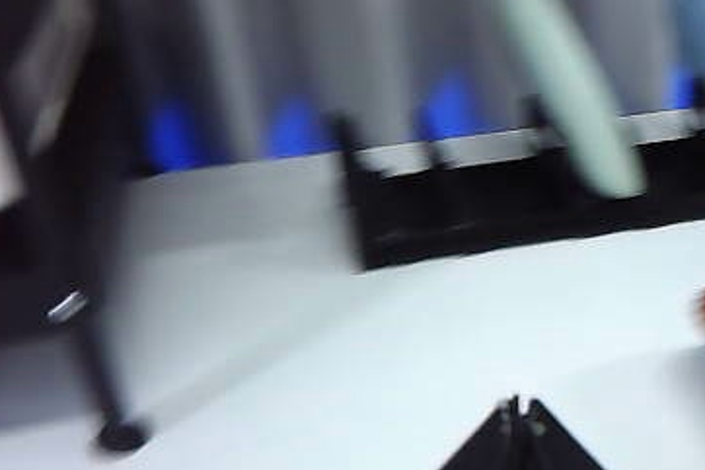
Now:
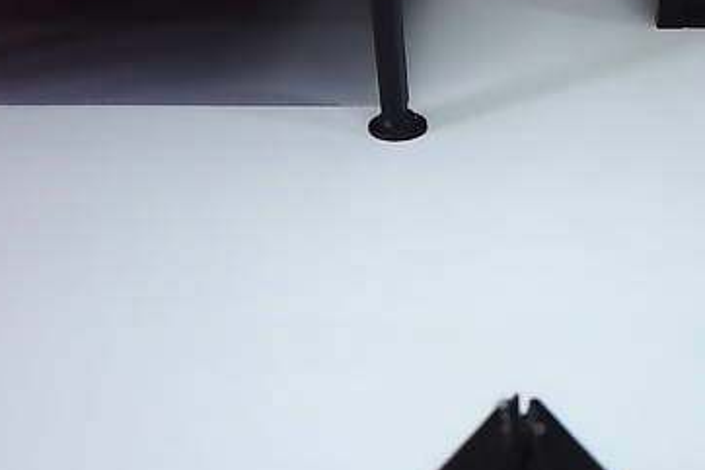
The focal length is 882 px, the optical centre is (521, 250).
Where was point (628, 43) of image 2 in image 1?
[334, 290]
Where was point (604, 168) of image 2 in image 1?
[317, 446]
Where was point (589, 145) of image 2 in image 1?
[302, 422]
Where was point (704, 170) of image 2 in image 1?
[402, 431]
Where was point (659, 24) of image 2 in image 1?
[362, 266]
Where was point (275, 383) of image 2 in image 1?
out of view
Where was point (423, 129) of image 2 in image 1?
[145, 435]
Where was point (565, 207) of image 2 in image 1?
out of view
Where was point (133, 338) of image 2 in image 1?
out of view
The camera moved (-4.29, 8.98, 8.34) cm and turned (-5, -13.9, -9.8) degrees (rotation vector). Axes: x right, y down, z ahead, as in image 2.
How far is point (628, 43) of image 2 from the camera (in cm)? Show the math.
Same point in image 1: (334, 290)
Lens distortion: small
Corrected for the turn = (334, 290) rotated by (5, 13.9, 9.8) degrees = (552, 199)
Disparity in y = 199 - 43 = 156 px
Pixels from centre = 199 - 250 = -51 px
Depth = (focal length × move down - pixels from centre × move ahead) / disparity = (882 × 8.98 - (-51) × 8.34) / 156 = (7920.36 - (-425.34)) / 156 = 8345.7 / 156 = 53.5 cm
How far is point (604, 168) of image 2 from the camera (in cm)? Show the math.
Same point in image 1: (317, 446)
Lens distortion: small
Corrected for the turn = (317, 446) rotated by (5, 13.9, 9.8) degrees = (512, 344)
Disparity in y = 344 - 168 = 176 px
Pixels from centre = 344 - 250 = 94 px
Depth = (focal length × move down - pixels from centre × move ahead) / disparity = (882 × 8.98 - 94 × 8.34) / 176 = (7920.36 - 783.96) / 176 = 7136.4 / 176 = 40.5 cm
